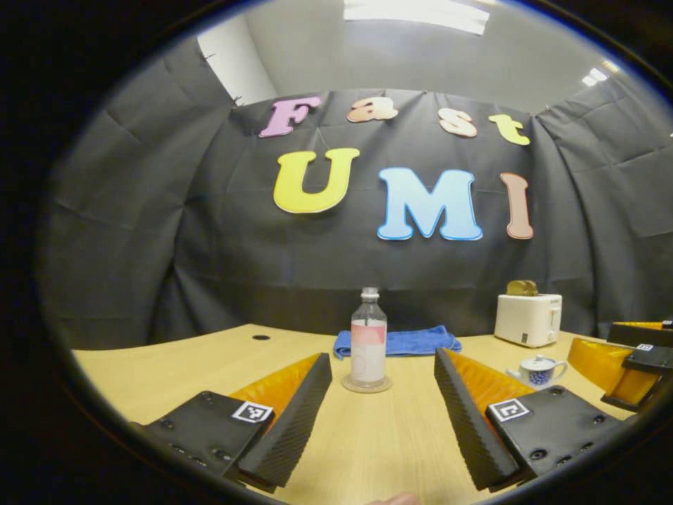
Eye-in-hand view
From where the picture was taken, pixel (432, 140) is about 80.3 cm away.
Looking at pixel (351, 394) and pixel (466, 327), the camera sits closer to pixel (351, 394).
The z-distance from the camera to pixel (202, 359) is 42.1 cm.
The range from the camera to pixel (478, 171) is 72.9 cm.
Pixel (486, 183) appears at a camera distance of 71.2 cm.
